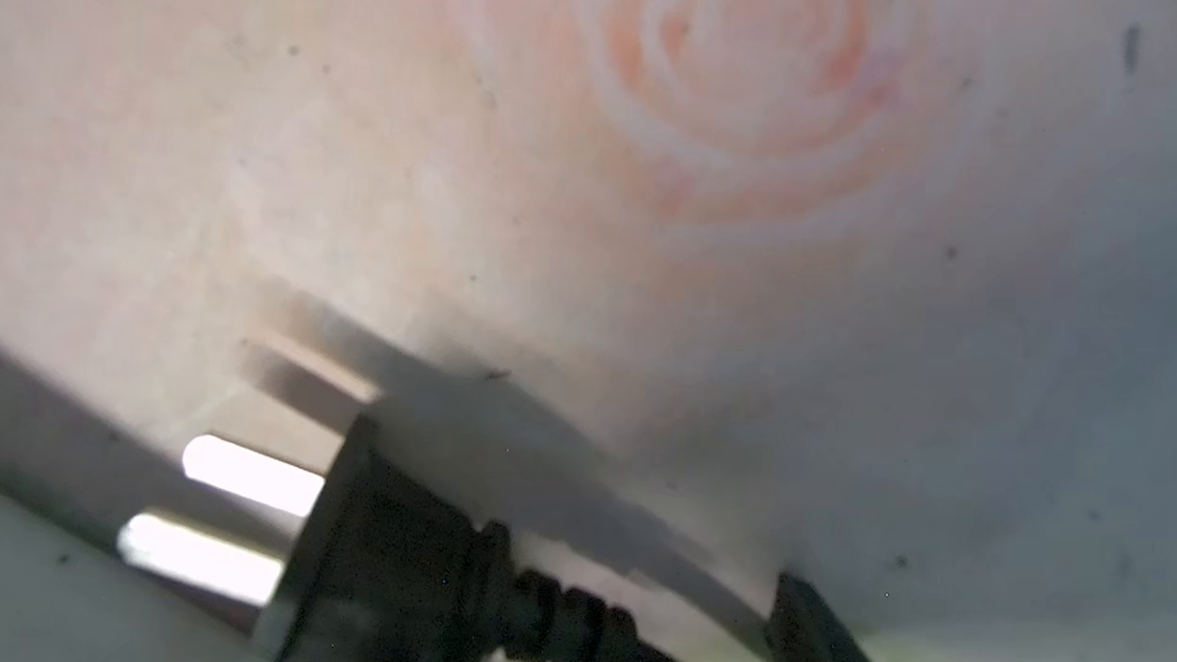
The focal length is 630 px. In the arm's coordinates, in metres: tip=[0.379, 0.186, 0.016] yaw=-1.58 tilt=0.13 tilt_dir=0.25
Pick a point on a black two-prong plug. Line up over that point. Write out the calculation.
Black two-prong plug: pixel (396, 575)
Where the gripper would land: (605, 611)
Error right in the picture: about -0.025 m
Error up in the picture: about 0.019 m
Picture right, in the arm's axes = (cos(yaw), sin(yaw)) = (cos(-1.58), sin(-1.58)) = (-0.009, -1.000)
Picture up, in the arm's axes = (-sin(yaw), cos(yaw)) = (1.000, -0.009)
Move = error right * picture right + error up * picture up = -0.025 * (-0.009, -1.000) + 0.019 * (1.000, -0.009) = (0.019, 0.025) m
Target = tip + move = (0.379, 0.186) + (0.019, 0.025) = (0.398, 0.211) m
Distance to move = sqrt(0.019^2 + 0.025^2) = 0.031 m
Lined up to begin with (within 0.02 m)? 0.031 >= 0.02, so no
